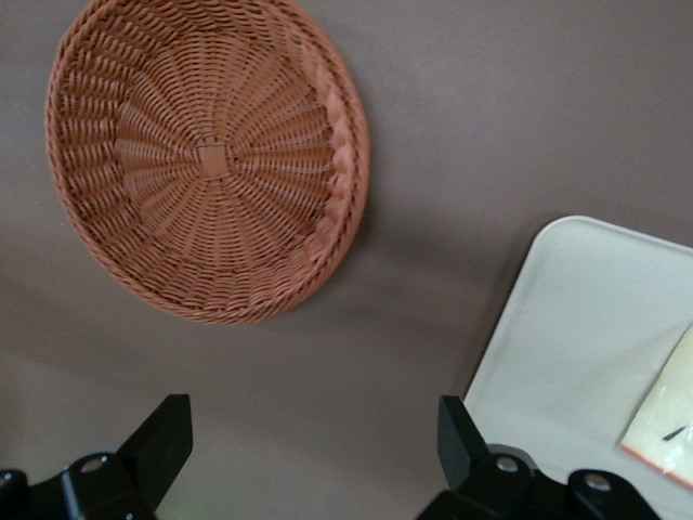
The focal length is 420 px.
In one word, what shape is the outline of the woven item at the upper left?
Round

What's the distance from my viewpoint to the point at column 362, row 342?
The depth of the point at column 362, row 342 is 0.432m.

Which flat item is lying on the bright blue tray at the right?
The tray is white, not blue.

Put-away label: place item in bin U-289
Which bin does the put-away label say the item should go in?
The item should go in bin U-289.

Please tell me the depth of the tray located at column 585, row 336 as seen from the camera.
Measured from the camera, the tray located at column 585, row 336 is 0.387m away.

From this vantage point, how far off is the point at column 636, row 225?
The estimated depth of the point at column 636, row 225 from the camera is 0.355m.

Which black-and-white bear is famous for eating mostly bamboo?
The giant panda

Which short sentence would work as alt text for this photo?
A woven basket and a pale tray holding a flat packet sit on a grey surface, with black gripper fingers at the bottom edge.

